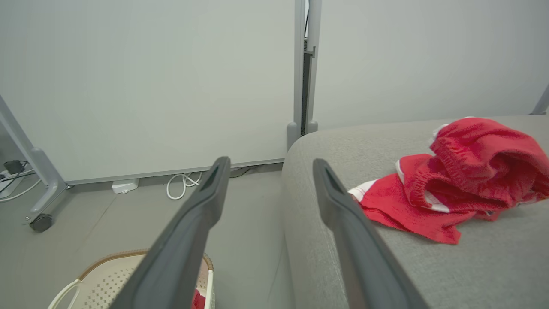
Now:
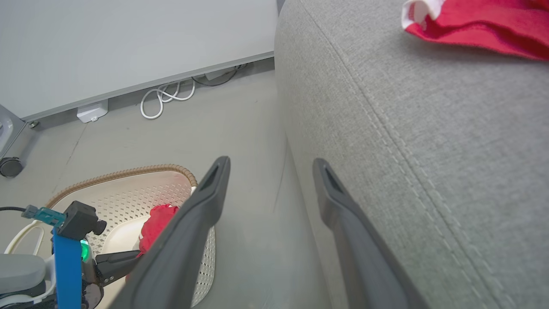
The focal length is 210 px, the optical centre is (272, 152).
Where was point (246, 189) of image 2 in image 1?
[245, 275]
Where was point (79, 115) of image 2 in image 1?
[113, 186]
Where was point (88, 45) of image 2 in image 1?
[144, 140]
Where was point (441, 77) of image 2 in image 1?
hidden
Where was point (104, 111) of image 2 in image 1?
[134, 186]
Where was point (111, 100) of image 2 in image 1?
[143, 178]
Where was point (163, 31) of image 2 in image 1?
[202, 138]
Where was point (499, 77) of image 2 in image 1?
[386, 237]
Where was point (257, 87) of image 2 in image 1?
[265, 184]
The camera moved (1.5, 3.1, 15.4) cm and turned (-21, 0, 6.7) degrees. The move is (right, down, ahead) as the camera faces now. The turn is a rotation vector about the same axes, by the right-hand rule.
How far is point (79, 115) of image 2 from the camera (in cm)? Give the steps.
Same point in image 1: (113, 186)
Lens distortion: too large to triangulate
Depth by eye ≈ 69.0 cm
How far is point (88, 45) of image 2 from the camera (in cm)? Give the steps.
Same point in image 1: (144, 140)
Lens distortion: too large to triangulate
Depth by eye ≈ 54.0 cm
